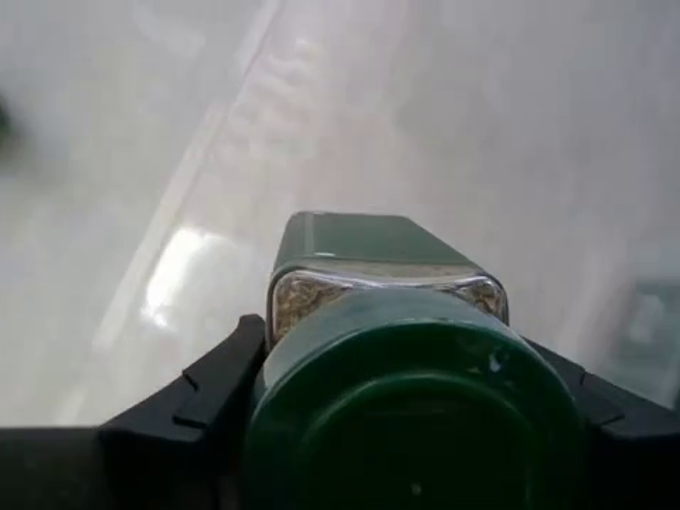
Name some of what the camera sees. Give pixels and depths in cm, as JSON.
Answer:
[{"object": "green-lidded jar", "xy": [411, 383], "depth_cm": 5.7}]

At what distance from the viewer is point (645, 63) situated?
33.5cm

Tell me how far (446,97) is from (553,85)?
7.8 cm

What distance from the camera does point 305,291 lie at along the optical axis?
0.09 metres

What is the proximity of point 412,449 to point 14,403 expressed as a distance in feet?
0.93

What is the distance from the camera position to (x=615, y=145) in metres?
0.33

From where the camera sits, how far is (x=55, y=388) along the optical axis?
0.26 m

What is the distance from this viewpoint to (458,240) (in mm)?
304

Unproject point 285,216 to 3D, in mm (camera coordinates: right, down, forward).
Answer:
(-34, -24, 285)

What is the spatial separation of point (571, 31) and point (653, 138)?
0.10m

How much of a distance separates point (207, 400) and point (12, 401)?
0.26 m

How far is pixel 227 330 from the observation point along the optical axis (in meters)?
0.28

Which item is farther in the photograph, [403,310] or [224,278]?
[224,278]

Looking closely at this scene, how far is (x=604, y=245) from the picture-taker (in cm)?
32.2

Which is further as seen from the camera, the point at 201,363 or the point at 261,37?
the point at 261,37

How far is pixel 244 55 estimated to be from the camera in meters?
0.29

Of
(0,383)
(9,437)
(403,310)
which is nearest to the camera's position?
(9,437)

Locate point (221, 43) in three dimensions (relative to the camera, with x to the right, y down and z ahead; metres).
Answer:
(-0.074, -0.132, 0.284)
